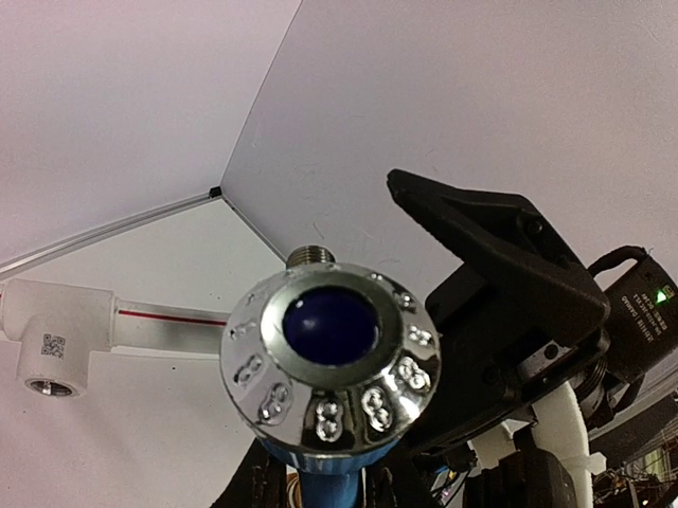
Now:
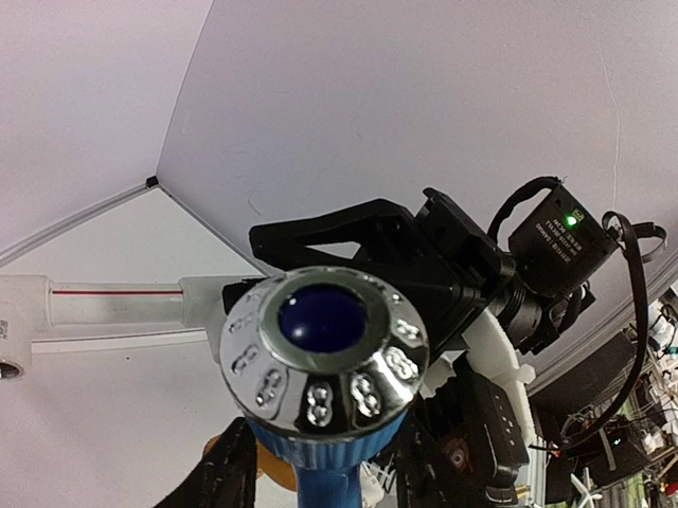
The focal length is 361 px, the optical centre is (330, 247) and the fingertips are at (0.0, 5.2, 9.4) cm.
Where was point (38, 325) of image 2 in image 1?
[98, 345]
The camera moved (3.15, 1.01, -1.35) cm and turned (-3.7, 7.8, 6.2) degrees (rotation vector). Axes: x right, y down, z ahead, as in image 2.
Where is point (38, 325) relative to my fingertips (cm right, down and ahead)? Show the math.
Same point in image 1: (98, 345)
Lens distortion: significant, but it mostly cancels in the depth
Without the rotation = (98, 345) rotated by (3.7, -7.8, -6.2) degrees = (39, 358)
Parallax in y = 358 - 325 = 33 px
Pixels from centre = 358 - 247 = 111 px
Depth = (focal length × move down - pixels from centre × move ahead) / parallax = (361 × 1.01 - 111 × (-1.35)) / 33 = (364.61 - (-149.85)) / 33 = 514.46 / 33 = 15.6 cm
Right of the camera ≈ -16.7 cm
Down from the camera ≈ 4.4 cm
From the fingertips = (right, down, depth) - fingertips = (-16.7, 4.4, 15.6) - (0.0, 5.2, 9.4) = (-16.7, -0.8, 6.2) cm
Between the fingers? no
